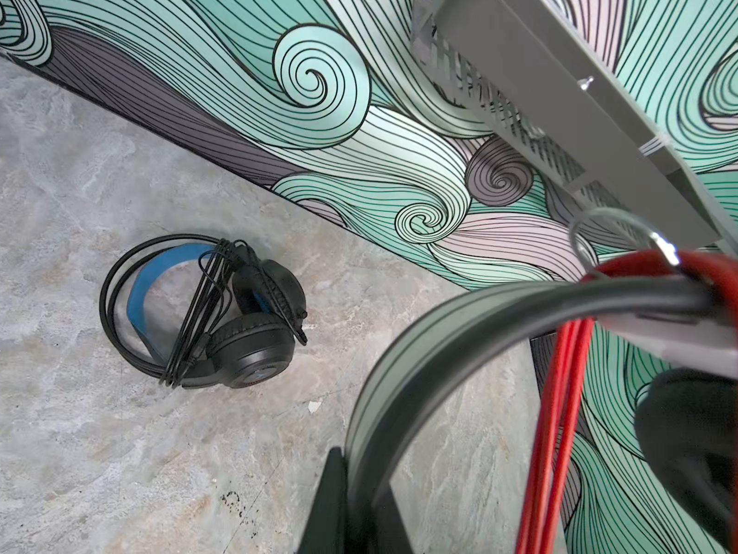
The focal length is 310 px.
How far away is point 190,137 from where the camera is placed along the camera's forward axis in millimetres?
486

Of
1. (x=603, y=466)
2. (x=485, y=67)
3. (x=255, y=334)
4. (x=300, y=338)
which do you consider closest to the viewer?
(x=485, y=67)

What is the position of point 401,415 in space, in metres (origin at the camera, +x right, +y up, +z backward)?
(0.007, -0.027, -0.065)

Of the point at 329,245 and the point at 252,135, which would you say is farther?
the point at 329,245

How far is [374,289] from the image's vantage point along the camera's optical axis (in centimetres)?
58.2

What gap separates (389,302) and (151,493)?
0.42 metres

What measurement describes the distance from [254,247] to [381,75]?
11.27 inches

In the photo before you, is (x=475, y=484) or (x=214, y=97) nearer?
(x=214, y=97)

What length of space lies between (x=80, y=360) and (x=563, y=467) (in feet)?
1.40

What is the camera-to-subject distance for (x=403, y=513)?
446 mm

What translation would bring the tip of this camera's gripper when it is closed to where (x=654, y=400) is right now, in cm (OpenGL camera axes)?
(11.4, 1.0, -3.0)

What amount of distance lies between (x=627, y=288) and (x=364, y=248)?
54.7 cm

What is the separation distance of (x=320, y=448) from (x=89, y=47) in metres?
0.59

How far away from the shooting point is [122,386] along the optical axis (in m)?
0.32

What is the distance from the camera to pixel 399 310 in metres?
0.60

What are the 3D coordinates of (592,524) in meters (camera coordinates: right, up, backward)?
(0.448, -0.467, -0.646)

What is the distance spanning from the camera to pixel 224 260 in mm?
382

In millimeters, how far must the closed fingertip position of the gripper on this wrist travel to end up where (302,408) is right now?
360

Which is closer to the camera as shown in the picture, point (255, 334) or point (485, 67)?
point (485, 67)

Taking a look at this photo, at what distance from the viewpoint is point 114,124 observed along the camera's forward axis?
16.72 inches

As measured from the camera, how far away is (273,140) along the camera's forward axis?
48.7cm

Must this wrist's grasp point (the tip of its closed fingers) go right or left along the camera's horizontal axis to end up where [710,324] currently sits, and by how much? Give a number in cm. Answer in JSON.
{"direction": "right", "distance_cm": 7.6}

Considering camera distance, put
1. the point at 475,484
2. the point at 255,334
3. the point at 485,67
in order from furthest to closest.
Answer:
the point at 475,484 > the point at 255,334 > the point at 485,67

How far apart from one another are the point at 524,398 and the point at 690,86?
1.822ft

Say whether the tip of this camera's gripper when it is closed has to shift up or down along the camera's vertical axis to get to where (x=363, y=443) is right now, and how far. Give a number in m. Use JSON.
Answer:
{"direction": "up", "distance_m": 0.018}

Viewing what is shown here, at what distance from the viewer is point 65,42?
1.271 feet

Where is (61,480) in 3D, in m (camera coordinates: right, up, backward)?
(-0.291, -0.179, -0.269)
